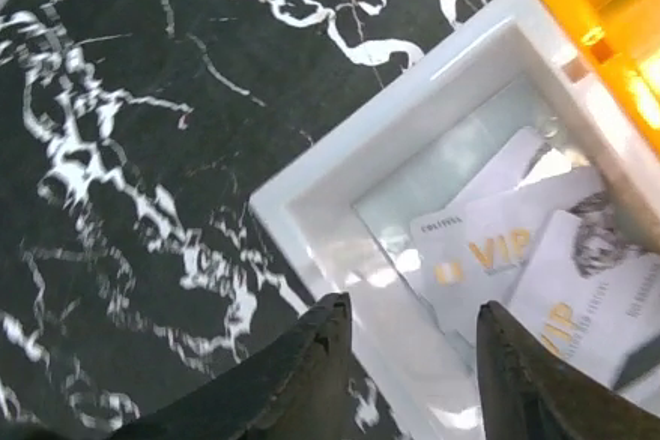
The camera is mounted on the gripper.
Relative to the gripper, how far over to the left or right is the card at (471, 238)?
right: 1.0 inches
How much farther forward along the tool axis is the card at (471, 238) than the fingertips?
4.0 inches
